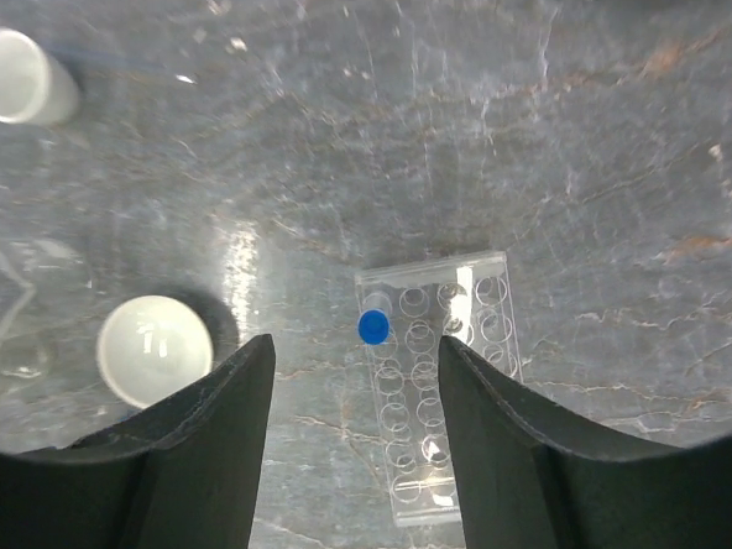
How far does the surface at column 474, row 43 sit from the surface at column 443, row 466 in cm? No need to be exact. Around 24 cm.
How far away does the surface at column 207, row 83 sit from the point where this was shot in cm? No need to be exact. Around 28 cm.
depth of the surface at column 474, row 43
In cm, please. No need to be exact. Around 26 cm.
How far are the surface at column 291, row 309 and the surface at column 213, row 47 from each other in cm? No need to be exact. Around 16 cm.
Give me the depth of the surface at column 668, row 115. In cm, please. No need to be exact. Around 26 cm.
